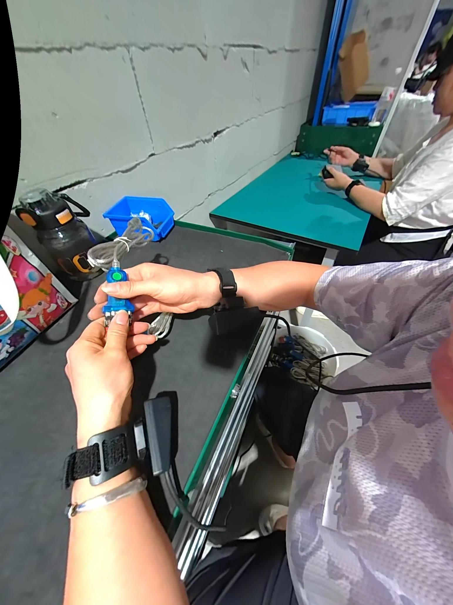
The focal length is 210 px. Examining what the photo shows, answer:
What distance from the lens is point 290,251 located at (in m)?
0.473

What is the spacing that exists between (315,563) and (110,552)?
16.6 cm

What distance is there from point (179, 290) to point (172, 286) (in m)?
0.011

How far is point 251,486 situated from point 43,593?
2.952 ft

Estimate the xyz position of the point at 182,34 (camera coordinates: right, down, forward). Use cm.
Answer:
(-14.3, -88.0, 68.7)

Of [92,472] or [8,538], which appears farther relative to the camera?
[8,538]

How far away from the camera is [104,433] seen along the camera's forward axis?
18.3 cm

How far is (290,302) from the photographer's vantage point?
35.7 centimetres

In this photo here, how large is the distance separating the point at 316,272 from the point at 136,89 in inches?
24.80

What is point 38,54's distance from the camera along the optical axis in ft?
1.196

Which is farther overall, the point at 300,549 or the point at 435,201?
the point at 435,201

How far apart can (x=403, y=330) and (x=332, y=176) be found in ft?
2.983

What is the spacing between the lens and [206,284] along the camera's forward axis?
287mm

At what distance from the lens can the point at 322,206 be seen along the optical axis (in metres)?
0.895

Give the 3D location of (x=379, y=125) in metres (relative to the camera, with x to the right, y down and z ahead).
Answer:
(0.831, -0.962, 1.135)

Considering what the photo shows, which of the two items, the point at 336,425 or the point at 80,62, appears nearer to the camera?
the point at 336,425

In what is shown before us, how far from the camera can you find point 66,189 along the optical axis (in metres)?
0.467

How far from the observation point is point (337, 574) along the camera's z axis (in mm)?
163

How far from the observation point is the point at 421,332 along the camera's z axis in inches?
8.76

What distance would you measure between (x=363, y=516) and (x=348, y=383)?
0.452 ft

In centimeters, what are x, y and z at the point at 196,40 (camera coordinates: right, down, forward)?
(-10.1, -86.7, 69.2)

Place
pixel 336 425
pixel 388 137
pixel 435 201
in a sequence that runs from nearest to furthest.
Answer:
pixel 336 425, pixel 435 201, pixel 388 137

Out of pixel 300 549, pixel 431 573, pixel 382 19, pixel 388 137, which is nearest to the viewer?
pixel 431 573
